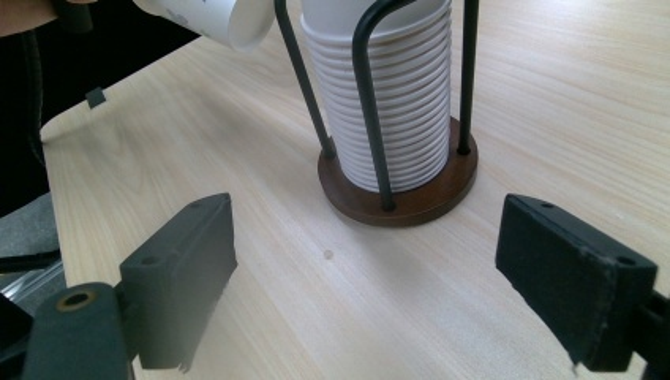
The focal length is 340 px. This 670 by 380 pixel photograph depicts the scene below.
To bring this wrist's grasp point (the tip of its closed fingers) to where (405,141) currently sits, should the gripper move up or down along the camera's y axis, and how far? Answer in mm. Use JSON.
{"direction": "up", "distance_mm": 32}

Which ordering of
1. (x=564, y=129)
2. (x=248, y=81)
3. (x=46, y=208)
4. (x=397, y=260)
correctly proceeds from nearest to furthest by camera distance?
1. (x=397, y=260)
2. (x=564, y=129)
3. (x=248, y=81)
4. (x=46, y=208)

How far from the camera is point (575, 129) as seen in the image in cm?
22.7

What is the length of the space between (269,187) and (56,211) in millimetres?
203

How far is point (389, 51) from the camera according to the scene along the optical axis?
14.7cm

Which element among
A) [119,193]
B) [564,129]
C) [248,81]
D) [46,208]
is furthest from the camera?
[46,208]

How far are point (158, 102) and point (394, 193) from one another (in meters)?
0.310

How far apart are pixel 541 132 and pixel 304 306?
0.192 metres

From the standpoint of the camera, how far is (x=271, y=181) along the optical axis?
0.261 m

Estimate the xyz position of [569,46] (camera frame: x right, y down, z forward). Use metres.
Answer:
(0.195, -0.118, 0.282)

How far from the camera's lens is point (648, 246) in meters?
0.170

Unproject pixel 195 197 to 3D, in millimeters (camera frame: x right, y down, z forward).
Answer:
(-110, 6, 270)

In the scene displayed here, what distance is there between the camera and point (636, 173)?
0.644 ft

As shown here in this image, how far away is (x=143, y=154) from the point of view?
32.7 centimetres

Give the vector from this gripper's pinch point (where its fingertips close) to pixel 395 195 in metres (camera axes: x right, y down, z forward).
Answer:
(0.029, -0.003, 0.097)

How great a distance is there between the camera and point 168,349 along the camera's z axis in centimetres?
6.6

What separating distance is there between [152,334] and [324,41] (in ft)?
0.429

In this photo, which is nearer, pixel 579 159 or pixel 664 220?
pixel 664 220

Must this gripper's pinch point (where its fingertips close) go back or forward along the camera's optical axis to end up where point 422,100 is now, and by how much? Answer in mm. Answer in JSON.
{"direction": "forward", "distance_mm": 56}

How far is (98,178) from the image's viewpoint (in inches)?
12.56

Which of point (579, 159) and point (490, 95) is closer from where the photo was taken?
point (579, 159)

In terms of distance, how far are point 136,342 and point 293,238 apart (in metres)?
0.159

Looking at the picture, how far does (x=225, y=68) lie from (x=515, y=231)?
0.389 m

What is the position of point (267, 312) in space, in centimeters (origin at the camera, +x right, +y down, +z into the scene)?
(-3.8, 7.0, 19.4)

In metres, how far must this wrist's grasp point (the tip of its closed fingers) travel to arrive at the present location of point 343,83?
0.077

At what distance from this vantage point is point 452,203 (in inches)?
8.07

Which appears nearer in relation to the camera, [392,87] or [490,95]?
[392,87]
